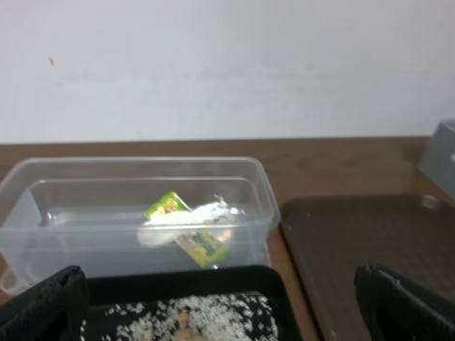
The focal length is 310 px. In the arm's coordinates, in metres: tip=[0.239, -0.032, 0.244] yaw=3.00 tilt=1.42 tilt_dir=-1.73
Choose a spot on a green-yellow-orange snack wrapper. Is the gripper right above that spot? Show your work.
Green-yellow-orange snack wrapper: pixel (205, 249)
Where the gripper would land: below the image
Gap right in the image ≈ -0.001 m
Gap up in the image ≈ 0.171 m
Image right, in the arm's axes = (cos(yaw), sin(yaw)) = (cos(3.00), sin(3.00)) = (-0.990, 0.141)
Image up, in the arm's axes = (-sin(yaw), cos(yaw)) = (-0.141, -0.990)
Move = gap right × image right + gap up × image up = -0.001 × (-0.990, 0.141) + 0.171 × (-0.141, -0.990) = (-0.023, -0.169) m
Target = tip + move = (0.239, -0.032) + (-0.023, -0.169) = (0.216, -0.201) m
Distance to move = √((-0.023)² + (-0.169)²) = 0.171 m
Lined up (within 0.02 m)? 0.171 ≥ 0.02, so no
